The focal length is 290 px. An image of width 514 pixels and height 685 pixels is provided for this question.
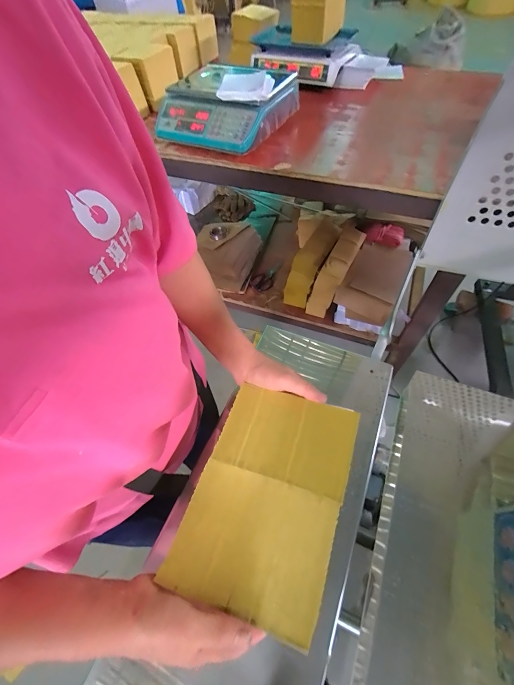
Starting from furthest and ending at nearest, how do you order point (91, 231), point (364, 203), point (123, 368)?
point (364, 203) → point (123, 368) → point (91, 231)

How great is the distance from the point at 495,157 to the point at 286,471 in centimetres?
52.9

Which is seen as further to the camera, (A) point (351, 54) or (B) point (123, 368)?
(A) point (351, 54)

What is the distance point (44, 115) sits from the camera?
15.5 centimetres

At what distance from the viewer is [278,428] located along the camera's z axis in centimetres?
37.2

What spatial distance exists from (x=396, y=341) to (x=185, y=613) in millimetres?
976

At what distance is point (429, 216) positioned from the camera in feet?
2.19

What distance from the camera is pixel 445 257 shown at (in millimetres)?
542

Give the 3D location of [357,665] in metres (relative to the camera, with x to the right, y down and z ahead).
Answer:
(0.126, 0.405, 0.366)

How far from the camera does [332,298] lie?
3.226 ft

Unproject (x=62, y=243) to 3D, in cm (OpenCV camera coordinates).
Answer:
(-10.7, -5.5, 16.0)

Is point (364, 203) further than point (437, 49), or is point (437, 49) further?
point (437, 49)

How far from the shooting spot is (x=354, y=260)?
1019 millimetres

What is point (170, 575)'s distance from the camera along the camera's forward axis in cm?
29.8

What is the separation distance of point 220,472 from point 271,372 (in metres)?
0.14

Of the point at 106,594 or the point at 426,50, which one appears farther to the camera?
the point at 426,50

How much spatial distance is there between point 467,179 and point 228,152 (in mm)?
530

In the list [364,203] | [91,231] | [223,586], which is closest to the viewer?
[91,231]

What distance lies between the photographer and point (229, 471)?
34.7 cm

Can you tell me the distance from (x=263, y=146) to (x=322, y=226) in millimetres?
366

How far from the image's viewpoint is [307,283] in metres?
1.02

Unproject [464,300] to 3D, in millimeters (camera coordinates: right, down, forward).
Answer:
(968, -195, 1357)

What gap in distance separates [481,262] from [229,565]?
621 millimetres
